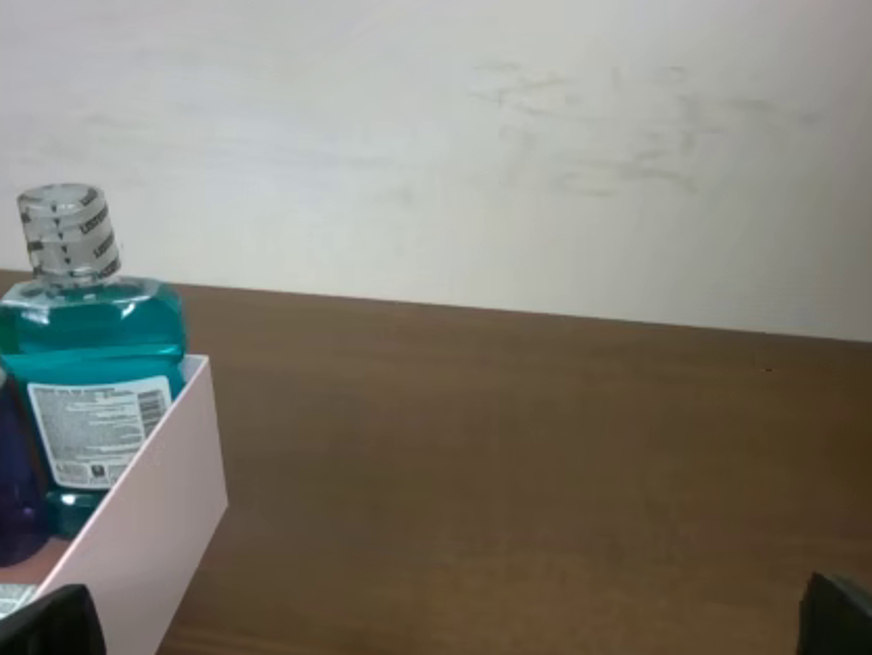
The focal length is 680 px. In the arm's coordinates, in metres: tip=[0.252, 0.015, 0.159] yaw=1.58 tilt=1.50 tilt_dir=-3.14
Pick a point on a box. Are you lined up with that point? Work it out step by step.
Box: at (132, 555)
Going straight down, the gripper lands: below the image
Gap right in the image: about -0.108 m
Gap up in the image: about 0.124 m
Image right, in the arm's axes = (cos(yaw), sin(yaw)) = (cos(1.58), sin(1.58)) = (-0.009, 1.000)
Image up, in the arm's axes = (-sin(yaw), cos(yaw)) = (-1.000, -0.009)
Move = gap right * image right + gap up * image up = -0.108 * (-0.009, 1.000) + 0.124 * (-1.000, -0.009) = (-0.123, -0.109) m
Goal = tip + move = (0.252, 0.015) + (-0.123, -0.109) = (0.129, -0.094) m
Distance to move = sqrt((-0.123)^2 + (-0.109)^2) = 0.164 m
Lined up (within 0.02 m)? 0.164 >= 0.02, so no
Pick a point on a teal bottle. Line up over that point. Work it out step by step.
Teal bottle: at (86, 326)
Going straight down, the gripper lands: below the image
Gap right in the image: about -0.139 m
Gap up in the image: about 0.186 m
Image right, in the arm's axes = (cos(yaw), sin(yaw)) = (cos(1.58), sin(1.58)) = (-0.009, 1.000)
Image up, in the arm's axes = (-sin(yaw), cos(yaw)) = (-1.000, -0.009)
Move = gap right * image right + gap up * image up = -0.139 * (-0.009, 1.000) + 0.186 * (-1.000, -0.009) = (-0.185, -0.141) m
Goal = tip + move = (0.252, 0.015) + (-0.185, -0.141) = (0.067, -0.126) m
Distance to move = sqrt((-0.185)^2 + (-0.141)^2) = 0.233 m
Lined up already (within 0.02 m)? 0.233 >= 0.02, so no
